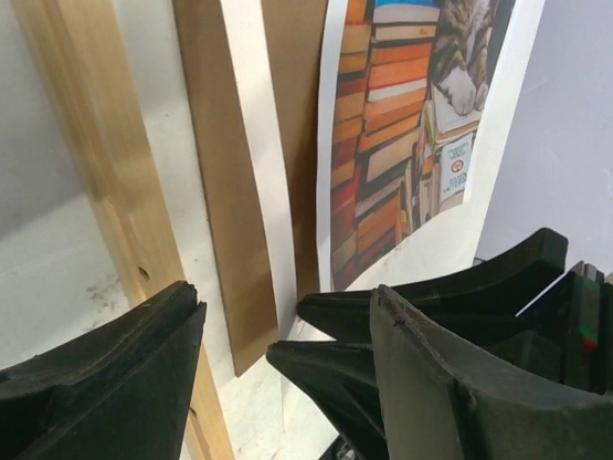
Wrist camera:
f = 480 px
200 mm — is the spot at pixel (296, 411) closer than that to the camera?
No

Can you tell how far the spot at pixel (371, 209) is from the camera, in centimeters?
35.2 cm

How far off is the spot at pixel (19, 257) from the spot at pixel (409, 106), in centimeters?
26.1 cm

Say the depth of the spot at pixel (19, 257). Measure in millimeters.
156 mm

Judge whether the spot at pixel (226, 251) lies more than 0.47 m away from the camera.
No

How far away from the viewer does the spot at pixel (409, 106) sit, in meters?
0.333 m

